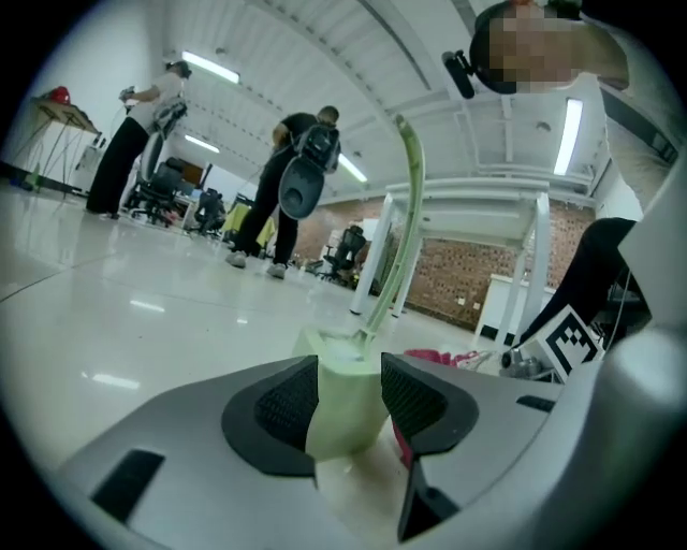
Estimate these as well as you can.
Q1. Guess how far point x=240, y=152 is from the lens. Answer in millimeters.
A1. 3825 millimeters

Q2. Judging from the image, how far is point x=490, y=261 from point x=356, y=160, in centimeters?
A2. 347 centimeters

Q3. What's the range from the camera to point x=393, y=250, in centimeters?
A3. 326 centimeters

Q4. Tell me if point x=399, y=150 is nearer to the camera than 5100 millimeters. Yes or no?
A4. yes

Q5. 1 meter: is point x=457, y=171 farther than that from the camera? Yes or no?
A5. yes

